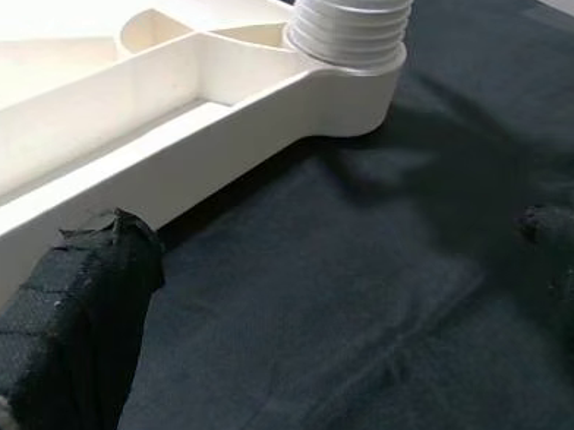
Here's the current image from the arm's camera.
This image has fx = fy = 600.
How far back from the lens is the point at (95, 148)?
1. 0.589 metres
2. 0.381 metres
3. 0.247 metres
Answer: 3
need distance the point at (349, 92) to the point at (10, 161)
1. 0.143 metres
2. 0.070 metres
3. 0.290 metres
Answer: 1
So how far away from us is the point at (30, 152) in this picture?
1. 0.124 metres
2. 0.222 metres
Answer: 2
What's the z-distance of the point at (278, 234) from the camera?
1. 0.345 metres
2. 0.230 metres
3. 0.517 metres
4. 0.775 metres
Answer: 2
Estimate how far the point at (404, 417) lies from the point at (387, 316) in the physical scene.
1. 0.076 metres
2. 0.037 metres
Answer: 2
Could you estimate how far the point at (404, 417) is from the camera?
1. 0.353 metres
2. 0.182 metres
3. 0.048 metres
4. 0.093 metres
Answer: 2
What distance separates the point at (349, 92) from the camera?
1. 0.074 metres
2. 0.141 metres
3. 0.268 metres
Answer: 3
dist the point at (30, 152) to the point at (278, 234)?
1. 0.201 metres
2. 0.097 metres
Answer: 2
